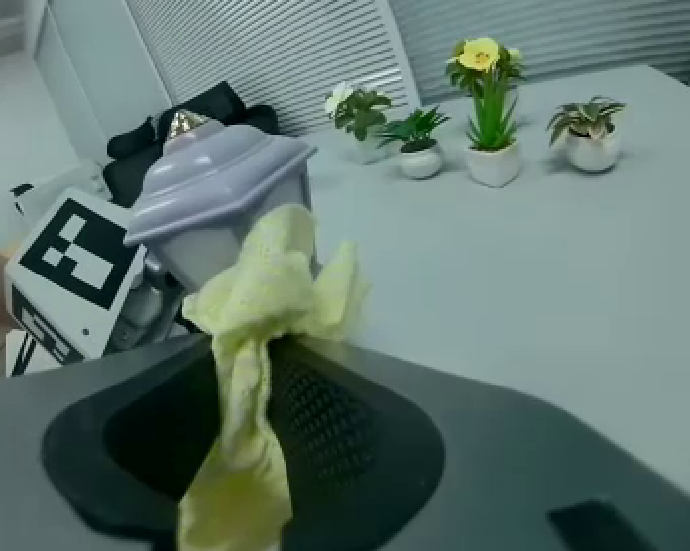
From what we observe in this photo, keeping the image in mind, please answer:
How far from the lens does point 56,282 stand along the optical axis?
0.101m

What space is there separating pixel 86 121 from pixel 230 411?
2.835 m

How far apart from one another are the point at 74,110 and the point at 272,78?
2315mm

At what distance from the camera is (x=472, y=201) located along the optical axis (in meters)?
0.348

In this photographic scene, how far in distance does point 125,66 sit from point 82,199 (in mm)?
1740

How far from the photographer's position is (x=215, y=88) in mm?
851

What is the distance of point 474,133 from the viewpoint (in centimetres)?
32.8

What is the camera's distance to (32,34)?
1109mm

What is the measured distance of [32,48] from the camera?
1.244 metres

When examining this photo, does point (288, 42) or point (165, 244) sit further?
point (288, 42)

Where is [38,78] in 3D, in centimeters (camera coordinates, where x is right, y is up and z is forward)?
(-309.1, 189.0, 153.3)

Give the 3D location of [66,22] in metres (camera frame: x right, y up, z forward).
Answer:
(-1.839, 1.674, 0.946)

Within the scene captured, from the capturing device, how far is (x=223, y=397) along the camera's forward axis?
107 millimetres

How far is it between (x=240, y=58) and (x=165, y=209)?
111.6 cm

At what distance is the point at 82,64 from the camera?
117.9cm

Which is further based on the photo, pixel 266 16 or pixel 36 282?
pixel 266 16

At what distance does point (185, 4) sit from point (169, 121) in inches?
20.20

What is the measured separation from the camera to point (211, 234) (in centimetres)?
9.3

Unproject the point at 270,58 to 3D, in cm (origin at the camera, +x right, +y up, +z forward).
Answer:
(-21.2, 72.2, 81.0)

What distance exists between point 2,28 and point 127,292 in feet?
12.232

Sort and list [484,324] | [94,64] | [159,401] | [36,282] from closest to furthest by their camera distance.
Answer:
[159,401], [36,282], [484,324], [94,64]

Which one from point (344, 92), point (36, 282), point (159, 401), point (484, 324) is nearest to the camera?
point (159, 401)

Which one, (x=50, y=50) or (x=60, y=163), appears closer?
(x=50, y=50)
